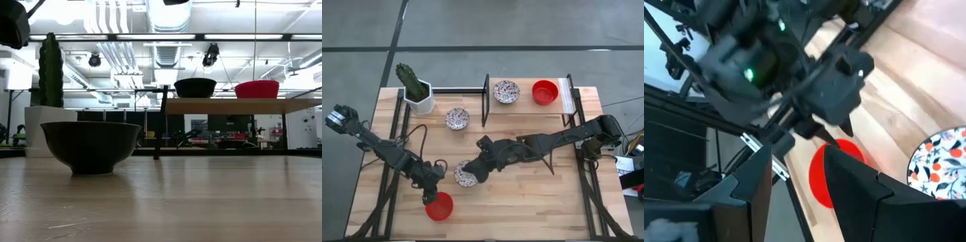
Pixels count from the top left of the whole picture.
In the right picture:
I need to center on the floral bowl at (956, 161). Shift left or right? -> right
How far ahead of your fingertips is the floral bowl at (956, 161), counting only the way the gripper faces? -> 13.8 cm
